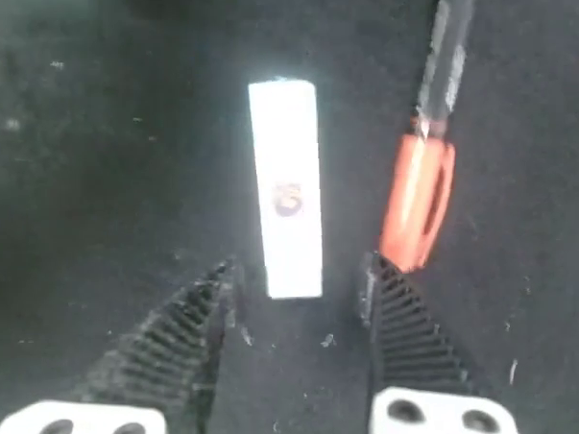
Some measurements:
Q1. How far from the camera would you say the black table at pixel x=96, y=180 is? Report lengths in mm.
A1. 133 millimeters

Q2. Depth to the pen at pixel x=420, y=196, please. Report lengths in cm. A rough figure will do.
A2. 14 centimeters

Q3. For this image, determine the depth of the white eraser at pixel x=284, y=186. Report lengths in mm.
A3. 132 millimeters

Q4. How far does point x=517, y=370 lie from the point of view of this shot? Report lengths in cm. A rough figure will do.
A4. 16 centimeters

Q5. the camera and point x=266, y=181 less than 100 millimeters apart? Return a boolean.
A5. false

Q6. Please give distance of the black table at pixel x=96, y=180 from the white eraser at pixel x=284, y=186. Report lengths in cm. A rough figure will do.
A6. 6 centimeters

